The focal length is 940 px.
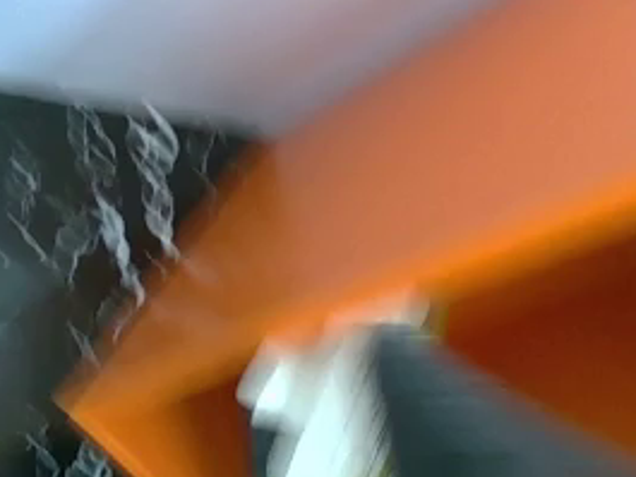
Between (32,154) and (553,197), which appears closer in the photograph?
(553,197)

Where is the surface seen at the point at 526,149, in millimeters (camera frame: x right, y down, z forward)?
(68, -30, 322)

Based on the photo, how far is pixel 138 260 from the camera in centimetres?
52.6

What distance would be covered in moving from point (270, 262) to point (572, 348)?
0.207 meters

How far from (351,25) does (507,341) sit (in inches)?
8.66

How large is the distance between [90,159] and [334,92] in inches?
6.07

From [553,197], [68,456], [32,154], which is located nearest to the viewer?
[553,197]

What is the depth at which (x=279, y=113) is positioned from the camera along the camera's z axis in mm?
601

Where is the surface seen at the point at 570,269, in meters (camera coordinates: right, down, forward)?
(0.146, 0.018, 0.573)

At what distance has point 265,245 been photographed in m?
0.452

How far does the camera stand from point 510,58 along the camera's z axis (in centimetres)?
40.4

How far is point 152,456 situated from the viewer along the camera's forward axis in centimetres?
47.4

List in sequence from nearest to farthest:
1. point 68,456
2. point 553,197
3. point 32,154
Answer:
point 553,197 → point 68,456 → point 32,154

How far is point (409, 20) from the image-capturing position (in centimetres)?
51.0

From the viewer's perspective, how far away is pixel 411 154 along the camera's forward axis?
0.401m

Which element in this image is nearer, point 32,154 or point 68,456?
point 68,456

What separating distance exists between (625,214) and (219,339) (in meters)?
0.183

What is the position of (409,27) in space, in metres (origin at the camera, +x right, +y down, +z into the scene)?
(0.048, -0.114, 0.514)

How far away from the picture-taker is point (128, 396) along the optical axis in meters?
0.427

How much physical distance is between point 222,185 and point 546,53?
262 mm

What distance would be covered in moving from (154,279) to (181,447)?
9.8cm

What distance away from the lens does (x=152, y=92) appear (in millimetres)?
555
